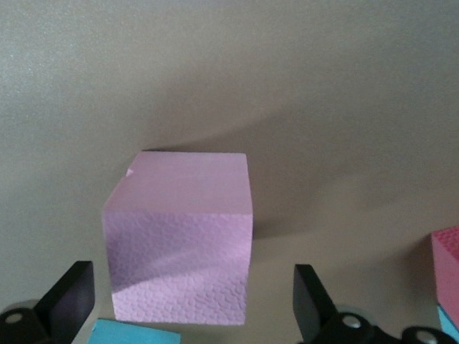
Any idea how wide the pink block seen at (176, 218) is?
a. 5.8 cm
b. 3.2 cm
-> a.
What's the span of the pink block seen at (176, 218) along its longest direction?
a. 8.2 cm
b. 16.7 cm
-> a.
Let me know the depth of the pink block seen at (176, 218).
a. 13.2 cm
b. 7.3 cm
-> a.
